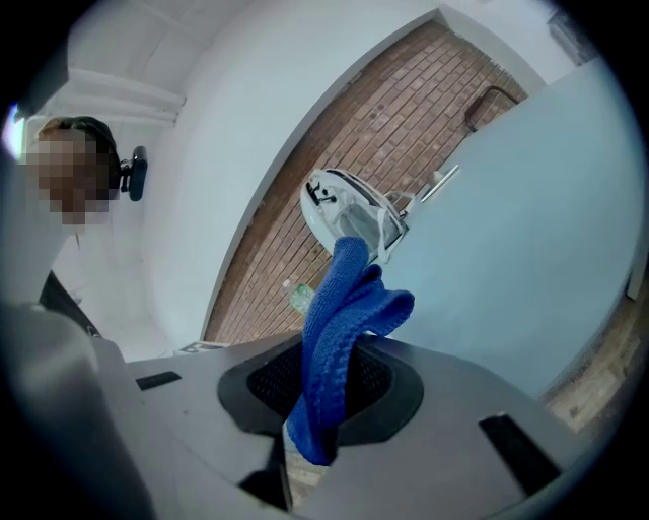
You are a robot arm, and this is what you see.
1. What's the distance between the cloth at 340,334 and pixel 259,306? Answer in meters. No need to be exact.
1.29 metres
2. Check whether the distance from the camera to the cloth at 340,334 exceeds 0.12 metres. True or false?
false
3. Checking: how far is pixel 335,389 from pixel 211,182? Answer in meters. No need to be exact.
1.21 metres
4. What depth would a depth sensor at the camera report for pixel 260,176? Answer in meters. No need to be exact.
0.73 metres
